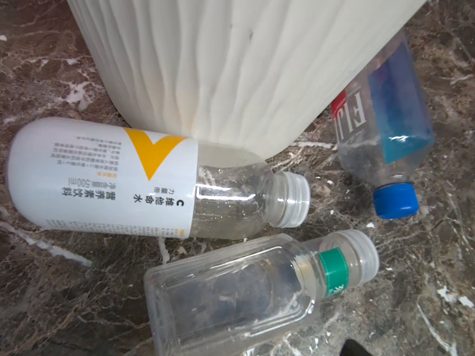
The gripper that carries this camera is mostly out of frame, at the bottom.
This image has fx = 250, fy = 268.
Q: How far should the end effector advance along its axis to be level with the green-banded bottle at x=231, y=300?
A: 1.8 in in the pointing direction.
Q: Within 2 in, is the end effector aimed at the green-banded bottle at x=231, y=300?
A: yep
